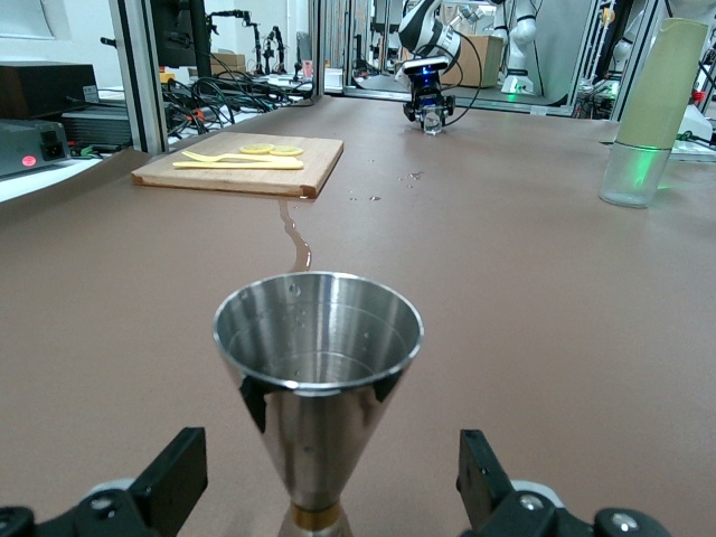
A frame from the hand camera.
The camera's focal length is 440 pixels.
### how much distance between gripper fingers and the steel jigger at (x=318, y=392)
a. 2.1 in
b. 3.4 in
b

